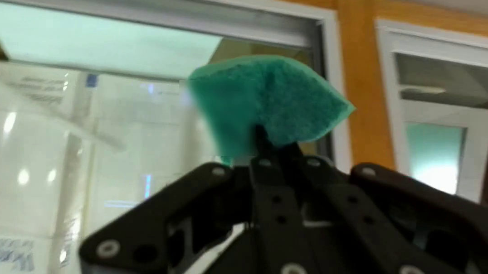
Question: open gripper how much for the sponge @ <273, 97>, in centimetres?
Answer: Approximately 4.3cm

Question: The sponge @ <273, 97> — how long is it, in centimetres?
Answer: Approximately 6.0cm

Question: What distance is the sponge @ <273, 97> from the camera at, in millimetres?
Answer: Approximately 153mm

